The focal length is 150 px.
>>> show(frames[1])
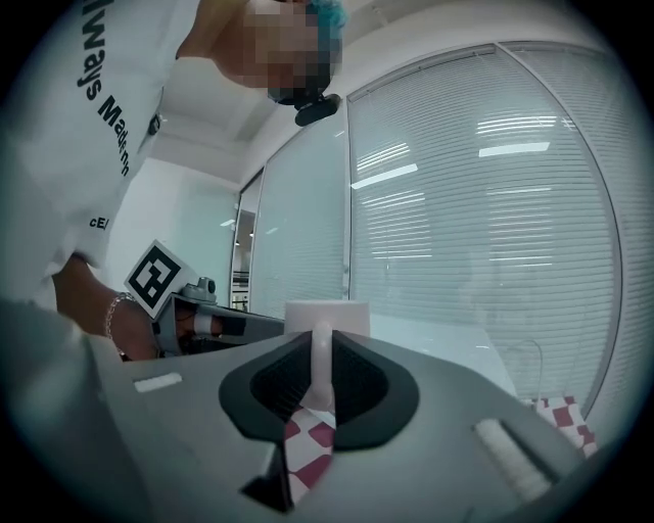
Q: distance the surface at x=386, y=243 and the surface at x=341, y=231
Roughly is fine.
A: About 9 inches
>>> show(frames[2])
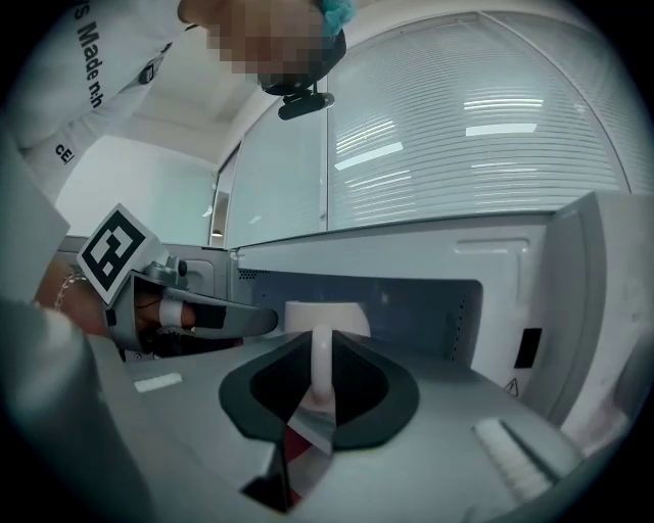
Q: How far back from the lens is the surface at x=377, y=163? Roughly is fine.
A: About 17 inches
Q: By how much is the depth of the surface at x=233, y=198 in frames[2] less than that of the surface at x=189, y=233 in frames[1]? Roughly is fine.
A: 19 inches
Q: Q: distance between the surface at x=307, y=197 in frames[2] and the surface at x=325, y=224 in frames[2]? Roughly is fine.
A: About 7 inches
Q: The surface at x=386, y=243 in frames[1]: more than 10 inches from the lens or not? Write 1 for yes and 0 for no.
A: 1
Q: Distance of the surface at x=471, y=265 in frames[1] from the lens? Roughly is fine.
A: About 15 inches
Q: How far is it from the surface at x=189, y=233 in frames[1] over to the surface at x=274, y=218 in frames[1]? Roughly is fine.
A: About 60 inches
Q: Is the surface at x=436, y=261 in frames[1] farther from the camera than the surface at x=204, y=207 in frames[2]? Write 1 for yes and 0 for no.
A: 0
